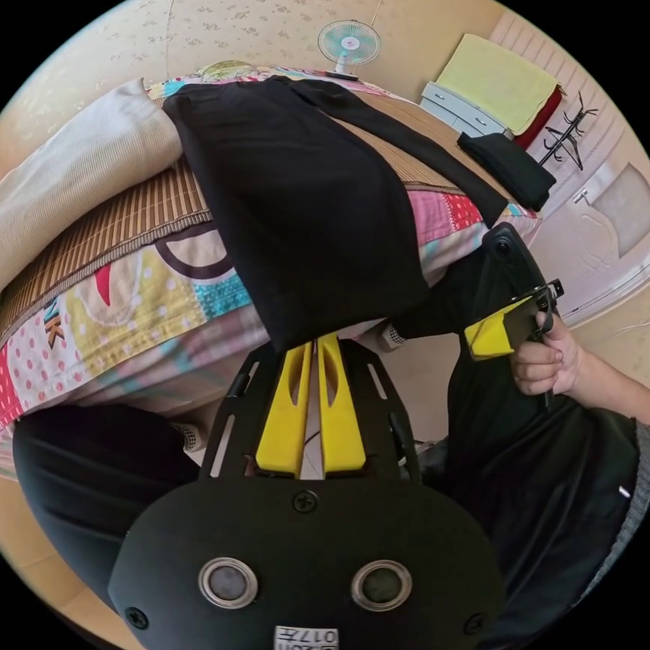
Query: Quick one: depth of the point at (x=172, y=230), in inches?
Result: 5.8
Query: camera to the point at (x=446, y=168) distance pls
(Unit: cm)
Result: 35.2
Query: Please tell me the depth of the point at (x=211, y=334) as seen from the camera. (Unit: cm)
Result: 18.7
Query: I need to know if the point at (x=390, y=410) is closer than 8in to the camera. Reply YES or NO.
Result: YES
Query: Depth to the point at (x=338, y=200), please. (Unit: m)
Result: 0.205
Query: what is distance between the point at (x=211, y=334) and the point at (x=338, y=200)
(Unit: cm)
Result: 18.9
